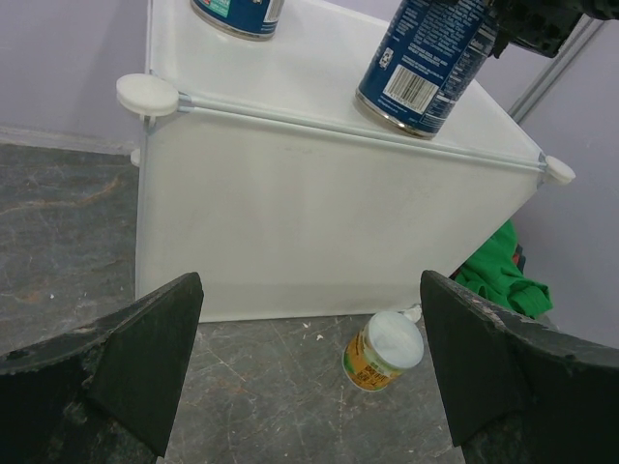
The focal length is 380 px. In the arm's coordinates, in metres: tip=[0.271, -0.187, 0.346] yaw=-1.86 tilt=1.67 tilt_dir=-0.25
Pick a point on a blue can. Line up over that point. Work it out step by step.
Blue can: pixel (437, 43)
Going straight down, the gripper lands: below the image
Gap right in the image ≈ 0.076 m
Gap up in the image ≈ 0.191 m
Image right, in the arm's axes = (cos(yaw), sin(yaw)) = (cos(-1.86), sin(-1.86)) = (-0.285, -0.958)
Image up, in the arm's axes = (-sin(yaw), cos(yaw)) = (0.958, -0.285)
Move = gap right × image right + gap up × image up = 0.076 × (-0.285, -0.958) + 0.191 × (0.958, -0.285) = (0.161, -0.127) m
Target = tip + move = (0.271, -0.187) + (0.161, -0.127) = (0.432, -0.314) m
Distance to move = √(0.161² + (-0.127)²) = 0.205 m
Lined up to begin with (within 0.02 m)? 0.205 ≥ 0.02, so no
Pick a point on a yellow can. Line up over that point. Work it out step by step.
Yellow can: pixel (388, 347)
Going straight down, the gripper lands: below the image
Gap right in the image ≈ 0.189 m
Gap up in the image ≈ 0.130 m
Image right, in the arm's axes = (cos(yaw), sin(yaw)) = (cos(-1.86), sin(-1.86)) = (-0.285, -0.958)
Image up, in the arm's axes = (-sin(yaw), cos(yaw)) = (0.958, -0.285)
Move = gap right × image right + gap up × image up = 0.189 × (-0.285, -0.958) + 0.130 × (0.958, -0.285) = (0.071, -0.218) m
Target = tip + move = (0.271, -0.187) + (0.071, -0.218) = (0.342, -0.405) m
Distance to move = √(0.071² + (-0.218)²) = 0.229 m
Lined up to begin with (within 0.02 m)? 0.229 ≥ 0.02, so no
